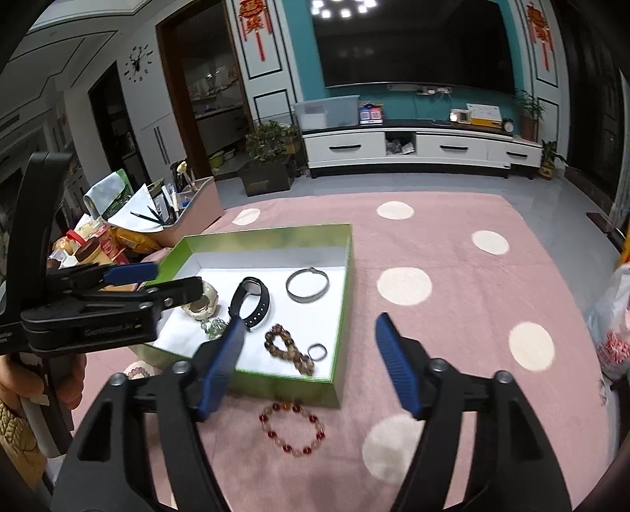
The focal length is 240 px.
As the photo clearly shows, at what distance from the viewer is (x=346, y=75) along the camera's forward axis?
4.961 feet

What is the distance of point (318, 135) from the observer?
5.362 ft

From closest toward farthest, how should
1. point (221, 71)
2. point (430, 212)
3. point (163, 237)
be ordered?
point (430, 212)
point (163, 237)
point (221, 71)

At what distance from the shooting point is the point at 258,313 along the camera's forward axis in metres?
0.282

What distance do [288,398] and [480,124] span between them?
2.245 meters

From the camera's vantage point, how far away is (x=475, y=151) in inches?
55.09

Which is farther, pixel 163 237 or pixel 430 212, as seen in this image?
pixel 163 237

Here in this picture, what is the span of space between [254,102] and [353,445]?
2.318 meters

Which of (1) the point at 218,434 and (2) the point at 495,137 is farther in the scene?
(2) the point at 495,137

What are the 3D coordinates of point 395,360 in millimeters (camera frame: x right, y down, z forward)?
(34, 42, 87)

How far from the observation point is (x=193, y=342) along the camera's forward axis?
283 mm

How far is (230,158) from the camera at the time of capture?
327.4 cm

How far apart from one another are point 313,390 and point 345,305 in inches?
3.22

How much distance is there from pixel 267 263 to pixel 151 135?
295.7 centimetres

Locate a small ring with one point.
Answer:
(316, 351)

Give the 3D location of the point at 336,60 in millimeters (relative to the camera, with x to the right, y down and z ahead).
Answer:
(195, -1537, 1446)

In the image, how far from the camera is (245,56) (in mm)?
1522

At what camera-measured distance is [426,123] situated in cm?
149.8

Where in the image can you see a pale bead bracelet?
[138,369]

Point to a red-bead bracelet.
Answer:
(292, 429)
